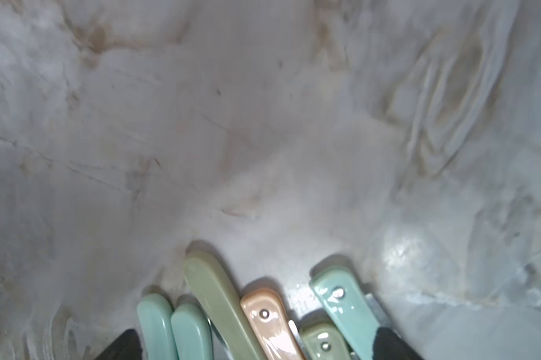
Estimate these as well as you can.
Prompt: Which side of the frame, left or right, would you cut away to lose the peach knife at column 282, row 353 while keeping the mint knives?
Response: Right

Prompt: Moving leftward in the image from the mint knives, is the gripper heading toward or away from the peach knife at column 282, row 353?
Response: Away from

